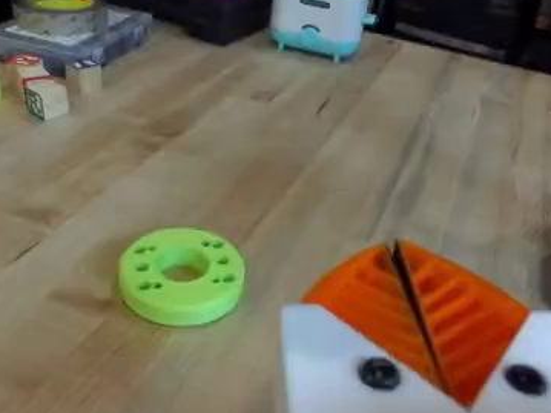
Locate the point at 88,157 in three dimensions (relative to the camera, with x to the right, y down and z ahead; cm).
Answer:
(-17.8, -4.6, 52.9)

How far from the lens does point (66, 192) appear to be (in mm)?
477

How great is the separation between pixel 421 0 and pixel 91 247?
1609 millimetres

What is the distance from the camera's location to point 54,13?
2.191ft

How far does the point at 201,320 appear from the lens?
0.364m

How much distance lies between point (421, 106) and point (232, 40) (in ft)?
0.970

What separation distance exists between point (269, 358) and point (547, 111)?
59.4cm

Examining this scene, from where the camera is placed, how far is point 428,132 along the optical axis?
26.22 inches

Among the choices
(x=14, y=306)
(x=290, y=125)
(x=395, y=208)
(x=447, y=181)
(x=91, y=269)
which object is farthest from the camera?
(x=290, y=125)

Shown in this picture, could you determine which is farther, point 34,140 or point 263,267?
point 34,140

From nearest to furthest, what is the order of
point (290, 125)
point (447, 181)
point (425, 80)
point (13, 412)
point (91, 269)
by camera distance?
point (13, 412) < point (91, 269) < point (447, 181) < point (290, 125) < point (425, 80)

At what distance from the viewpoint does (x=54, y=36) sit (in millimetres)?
675

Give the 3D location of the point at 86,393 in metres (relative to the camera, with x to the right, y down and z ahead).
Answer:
(-0.109, 0.108, 0.315)

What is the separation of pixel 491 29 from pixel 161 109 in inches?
54.69

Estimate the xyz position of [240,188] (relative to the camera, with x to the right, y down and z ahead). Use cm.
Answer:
(-3.3, -1.7, 51.8)

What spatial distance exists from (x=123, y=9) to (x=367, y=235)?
0.520 meters

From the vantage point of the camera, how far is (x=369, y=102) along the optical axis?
2.355 feet

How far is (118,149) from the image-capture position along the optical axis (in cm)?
54.7

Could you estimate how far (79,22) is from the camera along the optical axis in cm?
68.4

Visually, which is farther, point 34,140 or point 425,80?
point 425,80

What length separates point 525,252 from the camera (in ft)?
1.605

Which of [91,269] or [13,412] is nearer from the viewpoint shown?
[13,412]

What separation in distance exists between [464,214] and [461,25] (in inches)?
54.78
